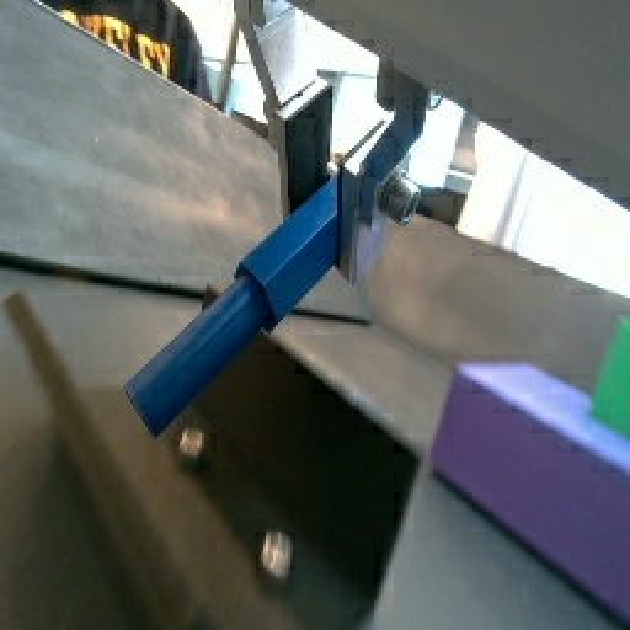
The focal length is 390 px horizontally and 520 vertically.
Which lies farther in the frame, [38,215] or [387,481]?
[38,215]

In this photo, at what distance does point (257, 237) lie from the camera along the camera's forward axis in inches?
17.88

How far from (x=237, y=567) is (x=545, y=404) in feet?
0.682

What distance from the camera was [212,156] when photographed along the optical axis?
445 mm

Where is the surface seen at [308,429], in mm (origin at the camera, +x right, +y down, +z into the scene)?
(0, 32, 143)

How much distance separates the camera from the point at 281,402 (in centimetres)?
15.2

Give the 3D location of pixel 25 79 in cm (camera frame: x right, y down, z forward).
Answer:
(-22.3, -13.9, 30.1)

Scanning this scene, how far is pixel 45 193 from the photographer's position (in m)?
0.282

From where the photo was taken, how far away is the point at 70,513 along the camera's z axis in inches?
4.60

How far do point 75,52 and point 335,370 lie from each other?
1.054ft

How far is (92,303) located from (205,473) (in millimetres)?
164

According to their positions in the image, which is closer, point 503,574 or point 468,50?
point 468,50

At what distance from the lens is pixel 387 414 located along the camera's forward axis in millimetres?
298

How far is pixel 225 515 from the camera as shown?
130mm

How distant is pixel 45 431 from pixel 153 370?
6.5cm

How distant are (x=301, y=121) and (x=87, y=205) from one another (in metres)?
0.248

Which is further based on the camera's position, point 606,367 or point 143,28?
point 143,28

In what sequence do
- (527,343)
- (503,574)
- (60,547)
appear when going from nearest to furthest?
(60,547), (503,574), (527,343)

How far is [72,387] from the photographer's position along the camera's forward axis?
9.7 centimetres

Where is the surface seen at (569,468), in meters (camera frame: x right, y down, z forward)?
(0.132, 0.059, 0.192)

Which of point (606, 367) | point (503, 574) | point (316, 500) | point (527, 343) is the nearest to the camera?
point (316, 500)

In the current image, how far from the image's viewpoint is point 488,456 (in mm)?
217

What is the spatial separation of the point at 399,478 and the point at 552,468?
127mm
